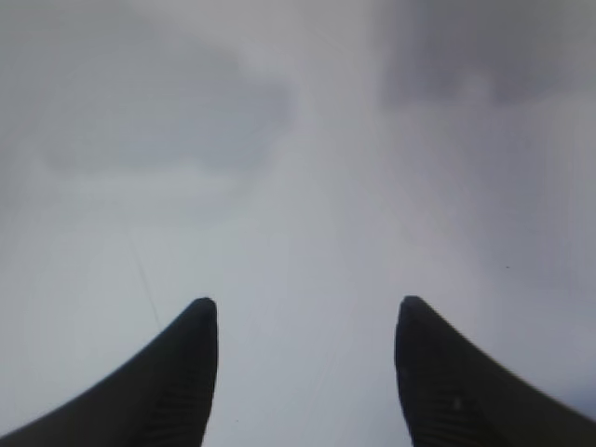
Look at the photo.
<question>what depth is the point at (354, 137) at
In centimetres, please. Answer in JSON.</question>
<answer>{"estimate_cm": 24.6}</answer>
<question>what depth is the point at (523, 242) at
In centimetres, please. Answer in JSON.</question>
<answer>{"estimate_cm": 25.9}</answer>
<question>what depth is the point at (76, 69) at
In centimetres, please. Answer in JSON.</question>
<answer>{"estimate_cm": 23.6}</answer>
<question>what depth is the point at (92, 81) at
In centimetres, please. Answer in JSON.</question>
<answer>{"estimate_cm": 23.7}</answer>
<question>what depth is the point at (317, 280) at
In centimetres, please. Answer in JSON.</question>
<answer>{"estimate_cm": 26.0}</answer>
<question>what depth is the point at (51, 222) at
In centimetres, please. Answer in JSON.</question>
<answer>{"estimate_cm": 24.9}</answer>
